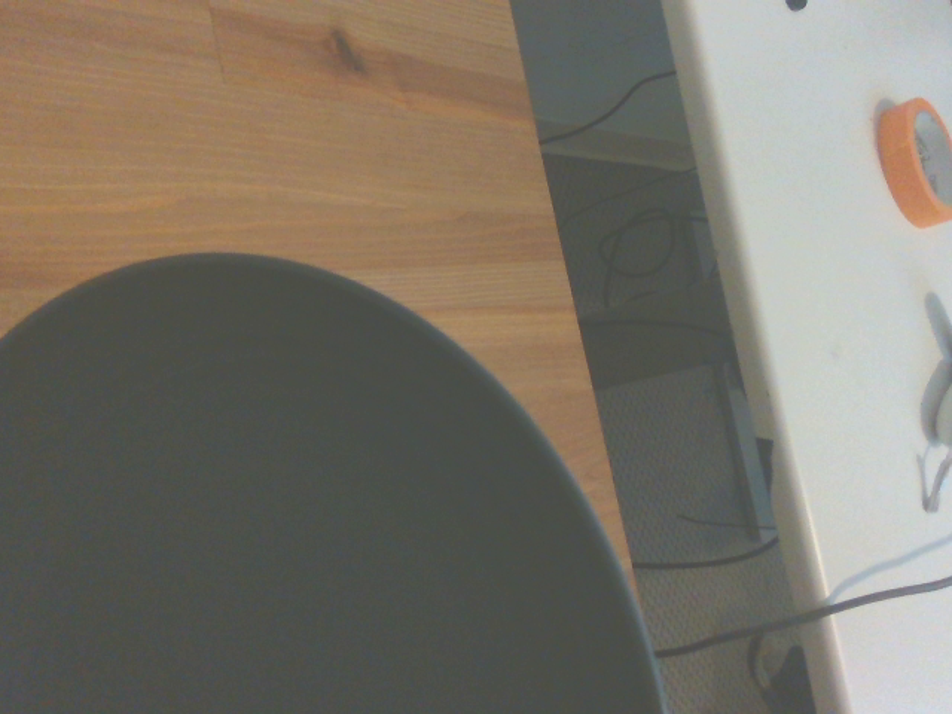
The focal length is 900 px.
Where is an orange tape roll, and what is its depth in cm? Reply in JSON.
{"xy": [915, 155], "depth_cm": 71.7}
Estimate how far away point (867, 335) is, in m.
0.651
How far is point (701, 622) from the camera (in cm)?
173.4
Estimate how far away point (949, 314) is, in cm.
75.7
